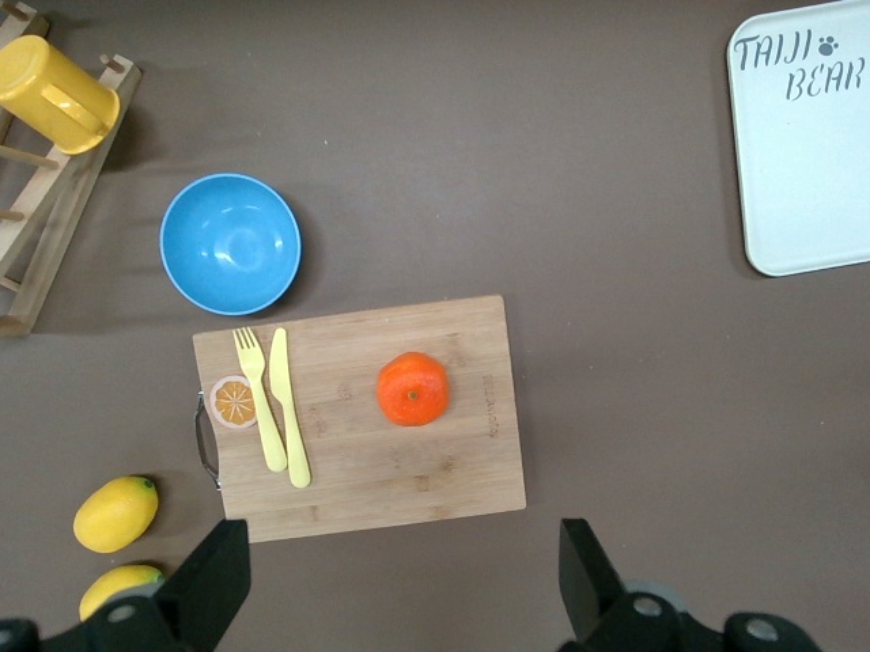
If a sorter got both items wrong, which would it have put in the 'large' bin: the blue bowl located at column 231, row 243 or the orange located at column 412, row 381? the orange
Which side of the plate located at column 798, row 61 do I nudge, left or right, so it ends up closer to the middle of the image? right
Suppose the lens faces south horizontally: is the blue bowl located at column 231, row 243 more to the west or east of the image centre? east
